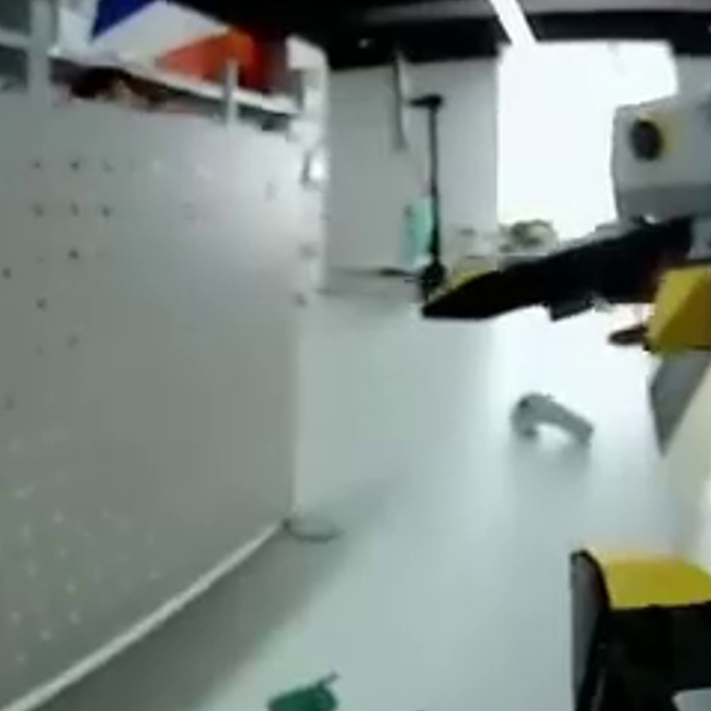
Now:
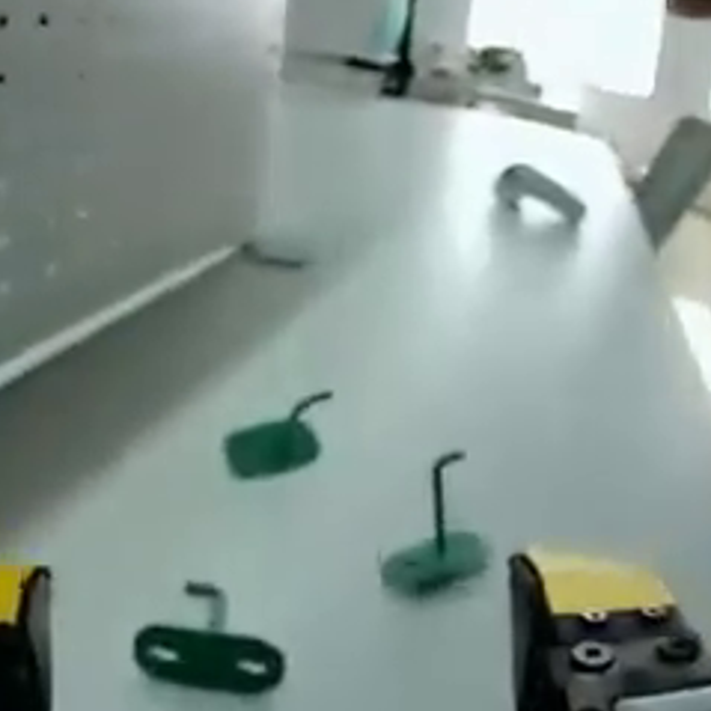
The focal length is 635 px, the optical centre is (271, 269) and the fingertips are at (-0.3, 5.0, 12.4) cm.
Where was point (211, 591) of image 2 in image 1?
out of view
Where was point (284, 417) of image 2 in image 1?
[312, 685]
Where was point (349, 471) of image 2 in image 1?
out of view
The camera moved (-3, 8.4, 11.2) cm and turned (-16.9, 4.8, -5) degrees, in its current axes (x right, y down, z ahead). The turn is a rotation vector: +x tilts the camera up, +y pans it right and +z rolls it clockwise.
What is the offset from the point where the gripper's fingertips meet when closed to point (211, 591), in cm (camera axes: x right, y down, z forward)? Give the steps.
Match in image 1: out of view, so can't triangulate
Depth ≈ 19.8 cm
Right of the camera ≈ -2.1 cm
Down from the camera ≈ 11.1 cm
From the fingertips = (right, down, depth) − fingertips = (-2.1, 11.1, 19.8) − (-0.3, 5.0, 12.4) = (-1.8, 6.1, 7.4) cm
Between the fingers? no
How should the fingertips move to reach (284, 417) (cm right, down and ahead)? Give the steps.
Match in image 1: (312, 685)
Lens distortion: large, but it has little effect on this depth
Without the rotation = (312, 685) rotated by (16.9, -4.8, 5) degrees = (232, 455)
Disparity in x = 232 − 284 = -52 px
Pixels from centre = 232 − 271 = -39 px
Depth = (focal length × move right − pixels from centre × move ahead) ÷ disparity = (635 × (-3) − (-39) × 11.2) ÷ (-52) = (-1905 − (-436.8)) ÷ (-52) = -1468.2 ÷ (-52) = 28.2 cm
Right of the camera ≈ 0.6 cm
Down from the camera ≈ 6.7 cm
From the fingertips = (right, down, depth) − fingertips = (0.6, 6.7, 28.2) − (-0.3, 5.0, 12.4) = (0.9, 1.7, 15.8) cm
Between the fingers? no
